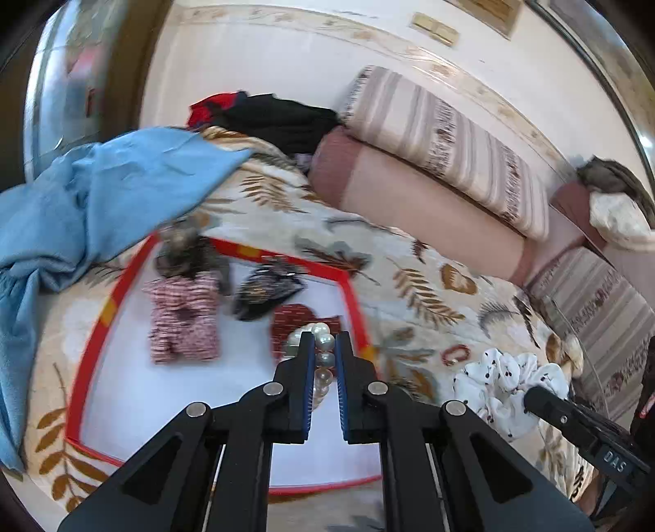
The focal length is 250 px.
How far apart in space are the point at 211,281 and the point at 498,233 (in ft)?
2.576

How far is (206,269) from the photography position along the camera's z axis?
23.6cm

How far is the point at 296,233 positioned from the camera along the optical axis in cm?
43.3

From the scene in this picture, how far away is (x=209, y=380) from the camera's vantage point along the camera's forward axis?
0.184m

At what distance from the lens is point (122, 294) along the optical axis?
19.1 centimetres

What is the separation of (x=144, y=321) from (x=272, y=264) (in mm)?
148

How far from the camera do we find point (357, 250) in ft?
1.546

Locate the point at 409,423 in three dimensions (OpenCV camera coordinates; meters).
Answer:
(0.024, 0.043, 0.061)

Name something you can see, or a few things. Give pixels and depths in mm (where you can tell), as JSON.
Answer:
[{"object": "dark red scrunchie", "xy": [298, 321]}, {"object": "red-rimmed tray", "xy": [123, 382], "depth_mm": 143}, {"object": "pearl bracelet", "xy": [323, 356]}]

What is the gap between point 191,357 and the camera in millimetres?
183

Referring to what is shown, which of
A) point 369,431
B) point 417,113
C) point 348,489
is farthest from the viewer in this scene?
point 417,113

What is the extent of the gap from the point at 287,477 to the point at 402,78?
0.880 meters

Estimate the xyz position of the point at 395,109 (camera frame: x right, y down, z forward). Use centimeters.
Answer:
(17.6, -41.9, 52.2)

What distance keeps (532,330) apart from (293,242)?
664mm

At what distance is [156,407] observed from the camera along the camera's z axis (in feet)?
0.477

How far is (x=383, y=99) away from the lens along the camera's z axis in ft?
1.703

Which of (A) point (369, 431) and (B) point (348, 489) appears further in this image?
(B) point (348, 489)

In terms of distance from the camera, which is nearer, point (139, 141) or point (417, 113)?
point (139, 141)
